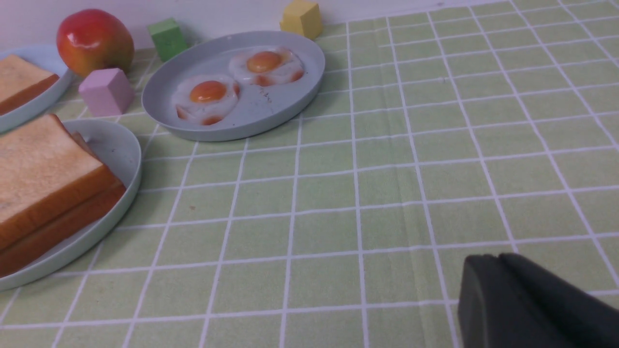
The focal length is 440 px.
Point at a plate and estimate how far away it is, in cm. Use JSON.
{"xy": [269, 104], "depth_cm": 42.4}
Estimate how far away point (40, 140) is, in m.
0.362
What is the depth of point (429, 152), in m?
0.344
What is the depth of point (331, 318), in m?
0.257
